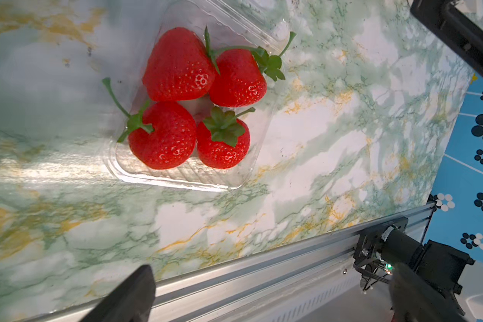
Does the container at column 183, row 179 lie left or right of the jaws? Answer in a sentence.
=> For alignment with the container at column 183, row 179, the direction of travel is left.
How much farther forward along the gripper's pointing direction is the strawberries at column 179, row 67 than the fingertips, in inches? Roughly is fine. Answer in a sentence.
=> Depth-wise, along the approach, the strawberries at column 179, row 67 lies in front of the fingers by 3 inches.
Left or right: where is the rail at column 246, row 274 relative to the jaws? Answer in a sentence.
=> Aligning the TCP with the rail at column 246, row 274 requires a shift to the left.
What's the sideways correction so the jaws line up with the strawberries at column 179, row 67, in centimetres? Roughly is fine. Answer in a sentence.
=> I need to move sideways to line up with the strawberries at column 179, row 67, and the move is 5 centimetres to the left.
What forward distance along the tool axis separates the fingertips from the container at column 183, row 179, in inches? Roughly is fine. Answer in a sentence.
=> The along-axis distance from the fingertips to the container at column 183, row 179 works out to 4 inches.
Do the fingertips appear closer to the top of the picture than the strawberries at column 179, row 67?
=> No.
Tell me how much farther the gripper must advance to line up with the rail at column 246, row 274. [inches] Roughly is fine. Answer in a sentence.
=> The fingertips would draw even with the rail at column 246, row 274 after a forward move of 5 inches.
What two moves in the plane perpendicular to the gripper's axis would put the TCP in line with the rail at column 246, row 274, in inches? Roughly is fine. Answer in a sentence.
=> In the gripper's frame, pointing the fingers straight at the rail at column 246, row 274 calls for a shift of 1 inch to the left and 7 inches down.
